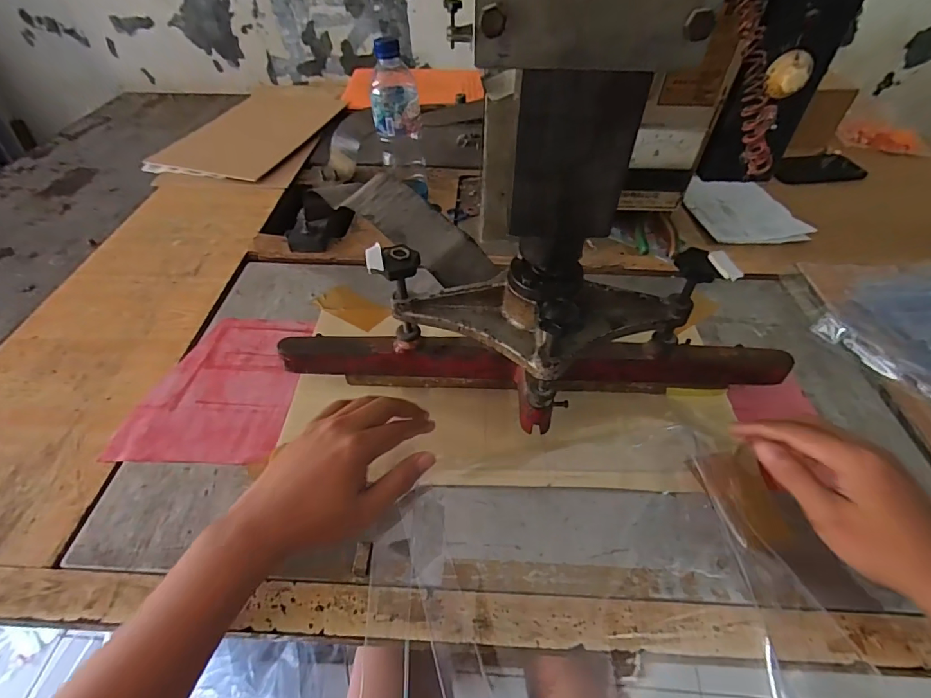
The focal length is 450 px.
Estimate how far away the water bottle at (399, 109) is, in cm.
63.7
